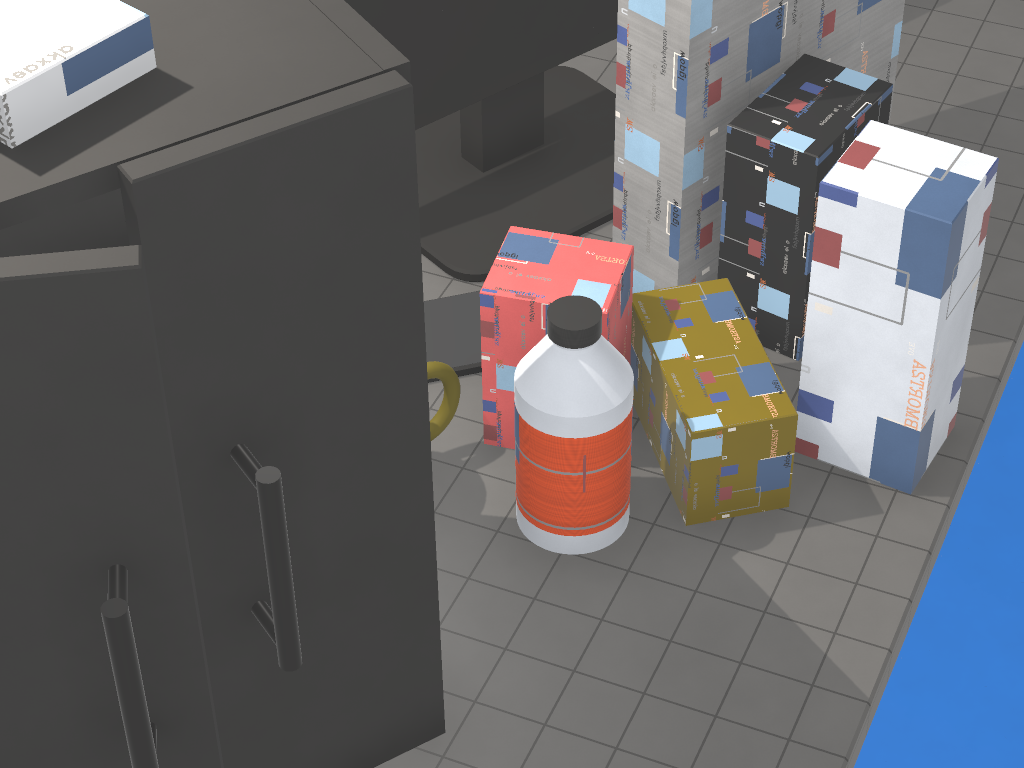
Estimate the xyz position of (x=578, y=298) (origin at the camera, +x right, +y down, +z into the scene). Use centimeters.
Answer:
(3.6, -4.7, 117.7)

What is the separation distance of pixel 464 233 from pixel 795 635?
1.323 feet

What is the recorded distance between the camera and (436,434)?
4.233 feet

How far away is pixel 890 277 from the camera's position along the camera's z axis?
3.898 ft

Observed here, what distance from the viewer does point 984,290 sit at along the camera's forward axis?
1.42m

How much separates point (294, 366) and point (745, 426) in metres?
0.37

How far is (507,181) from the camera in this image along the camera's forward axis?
4.928 feet

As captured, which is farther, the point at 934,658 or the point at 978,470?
the point at 978,470

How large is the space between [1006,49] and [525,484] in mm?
633

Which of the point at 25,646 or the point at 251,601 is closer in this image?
the point at 25,646

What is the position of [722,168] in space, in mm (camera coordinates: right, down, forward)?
(132, -135, 1352)

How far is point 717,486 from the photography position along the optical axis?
1244mm

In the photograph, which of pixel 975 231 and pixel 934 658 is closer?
pixel 975 231

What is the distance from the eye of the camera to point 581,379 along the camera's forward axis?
1172 millimetres

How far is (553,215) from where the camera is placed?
1.47 m

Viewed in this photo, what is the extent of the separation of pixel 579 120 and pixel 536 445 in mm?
425

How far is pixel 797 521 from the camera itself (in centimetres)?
126.2
